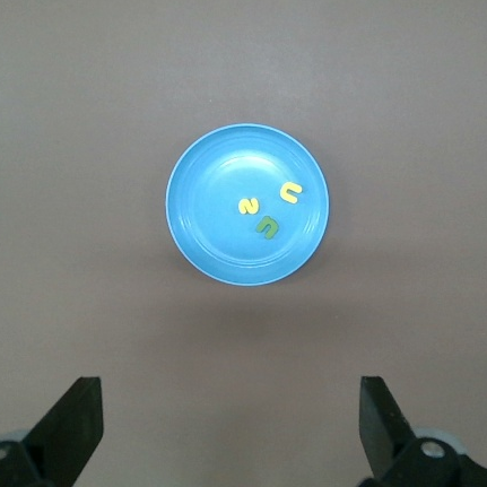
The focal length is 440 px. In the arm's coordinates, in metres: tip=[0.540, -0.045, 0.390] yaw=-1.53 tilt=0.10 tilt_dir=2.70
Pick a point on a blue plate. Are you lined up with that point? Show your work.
Blue plate: at (240, 162)
Going straight down, the gripper lands at: (265, 216)
Gap right in the image ≈ -0.030 m
Gap up in the image ≈ 0.067 m
Image right, in the arm's axes = (cos(yaw), sin(yaw)) = (cos(-1.53), sin(-1.53)) = (0.041, -0.999)
Image up, in the arm's axes = (-sin(yaw), cos(yaw)) = (0.999, 0.041)
Move = gap right * image right + gap up * image up = -0.030 * (0.041, -0.999) + 0.067 * (0.999, 0.041) = (0.066, 0.033) m
Target = tip + move = (0.540, -0.045) + (0.066, 0.033) = (0.606, -0.012) m
Distance to move = sqrt(0.066^2 + 0.033^2) = 0.074 m
Lined up (within 0.02 m)? 0.074 >= 0.02, so no
